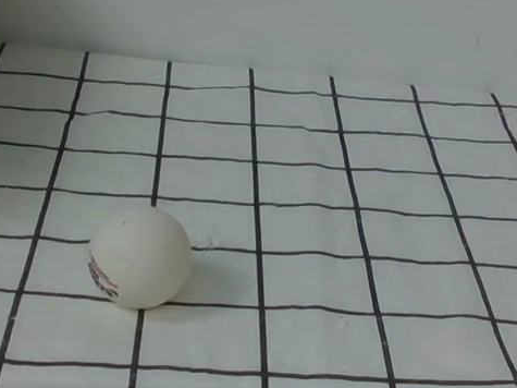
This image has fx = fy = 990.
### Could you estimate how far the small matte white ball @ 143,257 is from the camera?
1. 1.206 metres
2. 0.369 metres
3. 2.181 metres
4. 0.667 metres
2

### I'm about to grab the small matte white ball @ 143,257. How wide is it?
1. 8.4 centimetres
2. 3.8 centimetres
2

